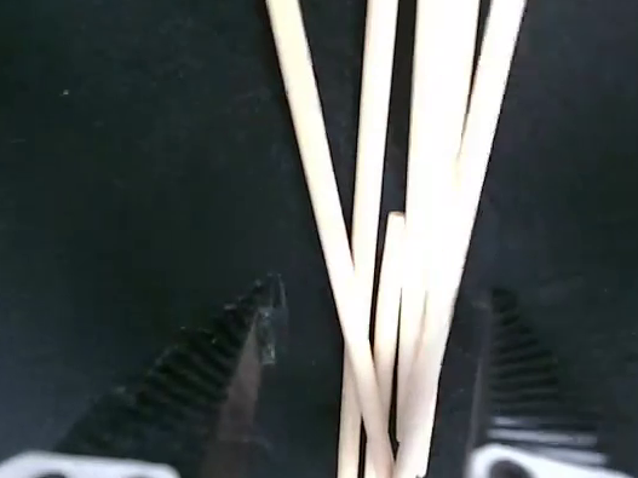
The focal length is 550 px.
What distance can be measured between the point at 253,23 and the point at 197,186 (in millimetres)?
39

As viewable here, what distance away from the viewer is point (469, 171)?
12.3 centimetres

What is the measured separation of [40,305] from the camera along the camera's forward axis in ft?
0.46

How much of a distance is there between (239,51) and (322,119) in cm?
2.3

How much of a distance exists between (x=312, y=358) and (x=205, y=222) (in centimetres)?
4.7

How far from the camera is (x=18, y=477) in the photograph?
0.08 metres

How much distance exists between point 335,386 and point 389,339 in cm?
2.8

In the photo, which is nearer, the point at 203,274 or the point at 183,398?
the point at 183,398

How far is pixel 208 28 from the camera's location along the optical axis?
0.378 feet

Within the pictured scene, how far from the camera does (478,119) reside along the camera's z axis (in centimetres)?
11.8

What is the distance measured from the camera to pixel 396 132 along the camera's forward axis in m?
0.12

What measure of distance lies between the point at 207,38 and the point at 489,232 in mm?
79

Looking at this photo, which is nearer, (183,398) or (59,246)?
(183,398)

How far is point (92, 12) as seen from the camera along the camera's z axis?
0.11 metres

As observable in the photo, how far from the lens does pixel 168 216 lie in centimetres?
13.2

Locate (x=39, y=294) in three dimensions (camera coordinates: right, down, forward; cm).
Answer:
(-7.0, 1.4, 14.0)

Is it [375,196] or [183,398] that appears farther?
[375,196]

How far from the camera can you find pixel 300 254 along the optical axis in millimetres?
136

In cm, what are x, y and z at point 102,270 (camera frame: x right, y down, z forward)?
(-5.4, 0.8, 13.7)

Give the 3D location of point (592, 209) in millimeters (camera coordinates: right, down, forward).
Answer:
(66, -7, 133)

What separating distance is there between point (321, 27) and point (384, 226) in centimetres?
4.8
